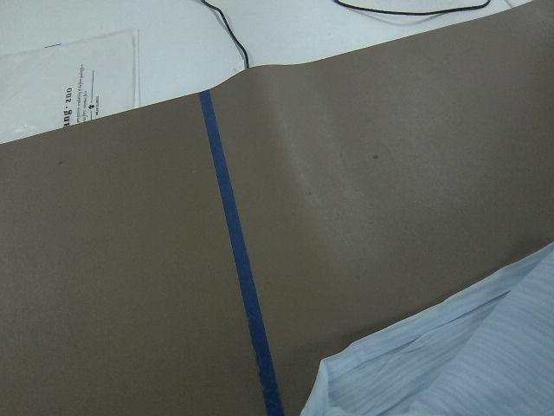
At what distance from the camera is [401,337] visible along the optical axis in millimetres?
254

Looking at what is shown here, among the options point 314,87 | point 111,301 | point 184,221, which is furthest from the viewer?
point 314,87

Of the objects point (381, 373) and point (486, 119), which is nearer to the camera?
point (381, 373)

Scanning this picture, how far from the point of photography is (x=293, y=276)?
28.2 centimetres

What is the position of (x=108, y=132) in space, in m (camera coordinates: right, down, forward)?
(-0.151, -0.070, 0.359)

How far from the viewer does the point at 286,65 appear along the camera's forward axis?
369 millimetres

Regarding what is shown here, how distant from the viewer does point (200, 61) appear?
0.537m

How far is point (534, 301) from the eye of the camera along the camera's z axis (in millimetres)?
258

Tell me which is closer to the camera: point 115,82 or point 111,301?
point 111,301

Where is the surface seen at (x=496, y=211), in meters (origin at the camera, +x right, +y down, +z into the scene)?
(0.157, 0.000, 0.289)

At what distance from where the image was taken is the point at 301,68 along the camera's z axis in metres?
0.368

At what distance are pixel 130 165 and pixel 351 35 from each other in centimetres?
35.0

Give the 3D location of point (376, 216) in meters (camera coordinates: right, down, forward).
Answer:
(0.073, 0.004, 0.296)

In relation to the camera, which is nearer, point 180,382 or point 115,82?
point 180,382

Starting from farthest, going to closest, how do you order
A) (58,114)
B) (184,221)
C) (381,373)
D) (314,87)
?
(58,114), (314,87), (184,221), (381,373)

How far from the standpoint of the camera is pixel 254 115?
1.146 feet

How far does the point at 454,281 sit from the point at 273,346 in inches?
5.04

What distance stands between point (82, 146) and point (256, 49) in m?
0.281

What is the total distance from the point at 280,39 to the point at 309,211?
0.332 meters

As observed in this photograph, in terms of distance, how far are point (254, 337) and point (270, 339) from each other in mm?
11

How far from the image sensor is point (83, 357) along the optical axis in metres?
0.271

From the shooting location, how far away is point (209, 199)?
1.039 ft

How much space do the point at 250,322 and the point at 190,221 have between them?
0.092 m
